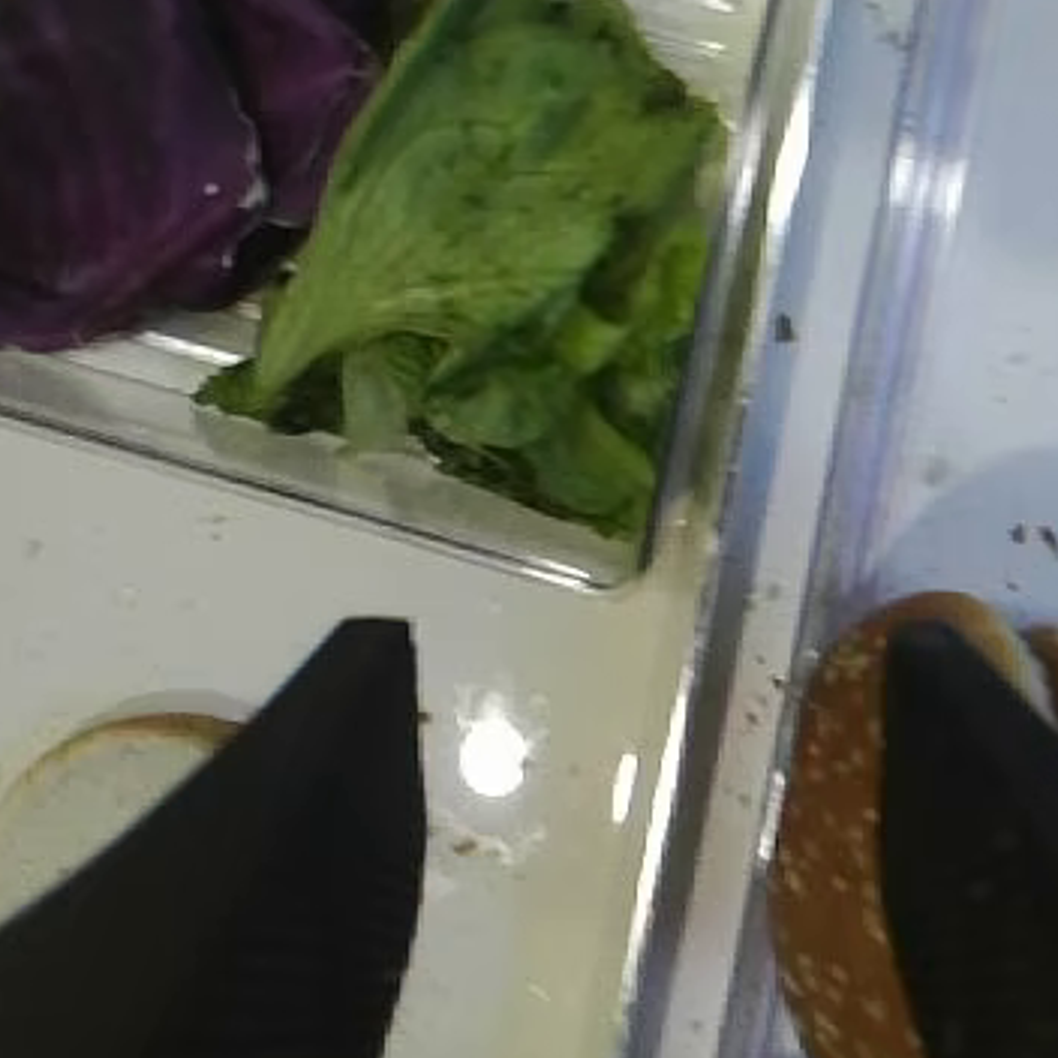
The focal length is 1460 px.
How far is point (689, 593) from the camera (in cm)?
30.4
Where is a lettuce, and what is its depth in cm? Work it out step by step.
Pixel: (500, 229)
Edges: (336, 162), (702, 281)
Size in the image = sqrt((702 - 336)^2 + (281 - 162)^2) = 385 px
Physical size: about 7.4 cm
Distance from the camera = focal length * physical size / size in the image = 1460 * 7.4 / 385 = 28.1 cm
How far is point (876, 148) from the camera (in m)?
0.304
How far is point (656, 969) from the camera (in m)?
0.306
